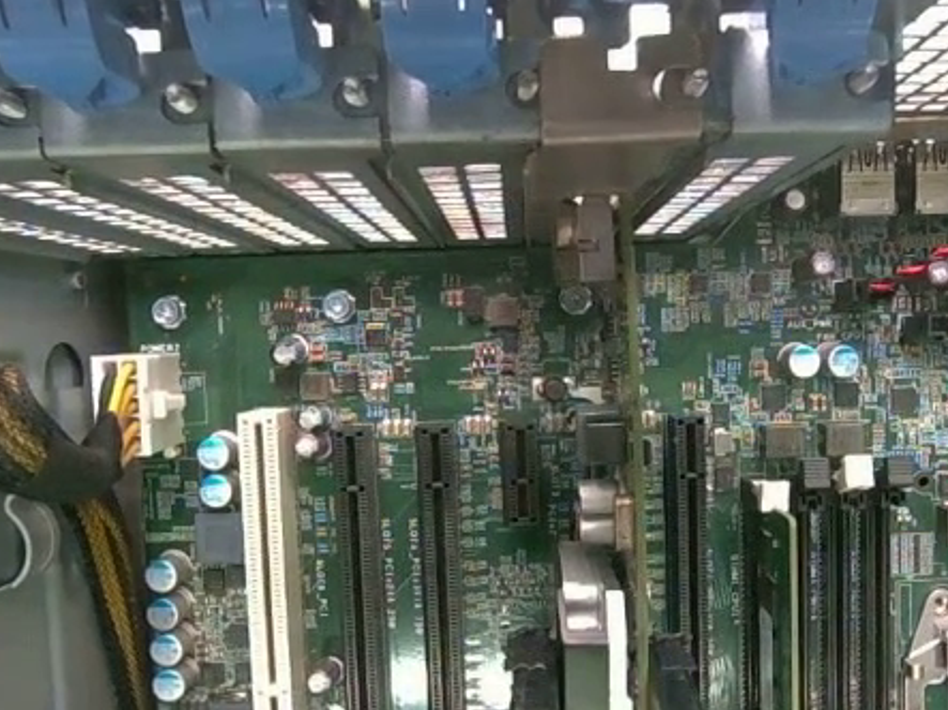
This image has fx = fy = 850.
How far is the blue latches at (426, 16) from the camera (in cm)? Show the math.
Actual span ≈ 1.1 cm
Edge pixels: (381, 21), (488, 11)
Apparent span = √((488 − 381)² + (21 − 11)²) = 107 px
Distance = focal length × actual span ÷ apparent span = 850 × 1.1 ÷ 107 = 8.7 cm
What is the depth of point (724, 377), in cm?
21.3
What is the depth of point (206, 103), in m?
0.100
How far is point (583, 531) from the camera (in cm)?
16.3
